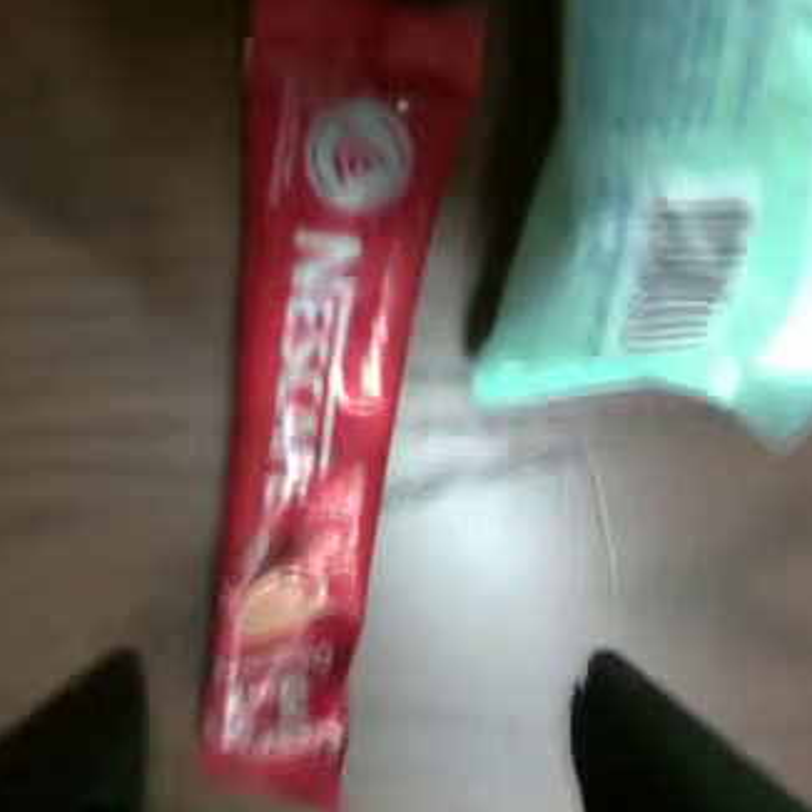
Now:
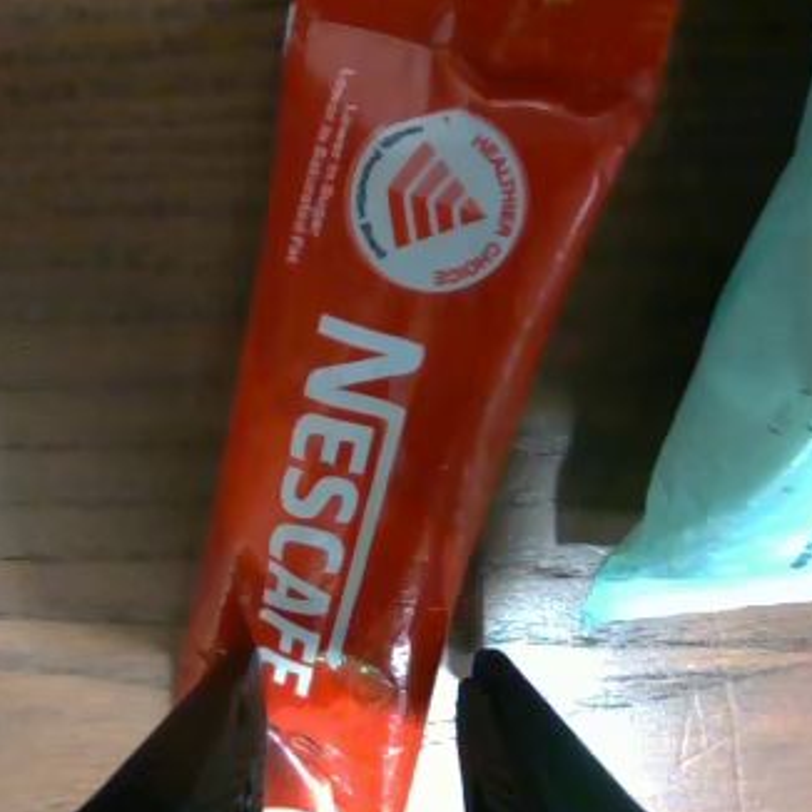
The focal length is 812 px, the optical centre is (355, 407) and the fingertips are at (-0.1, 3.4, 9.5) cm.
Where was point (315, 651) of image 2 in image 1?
[311, 460]
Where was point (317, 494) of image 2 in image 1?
[304, 348]
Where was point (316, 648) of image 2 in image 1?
[312, 457]
